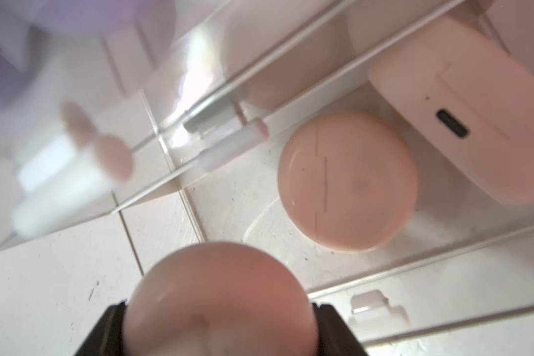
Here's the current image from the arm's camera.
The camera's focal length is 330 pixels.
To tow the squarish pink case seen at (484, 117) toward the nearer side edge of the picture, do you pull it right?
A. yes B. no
A.
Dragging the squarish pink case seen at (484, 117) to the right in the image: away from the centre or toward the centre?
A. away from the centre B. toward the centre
A.
